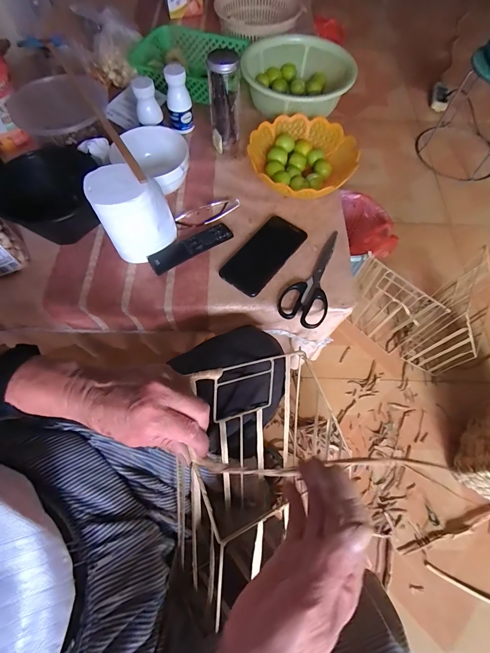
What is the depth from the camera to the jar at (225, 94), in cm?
58.2
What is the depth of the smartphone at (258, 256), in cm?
53.7
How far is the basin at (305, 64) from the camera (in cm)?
68.3
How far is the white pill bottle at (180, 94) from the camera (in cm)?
62.0
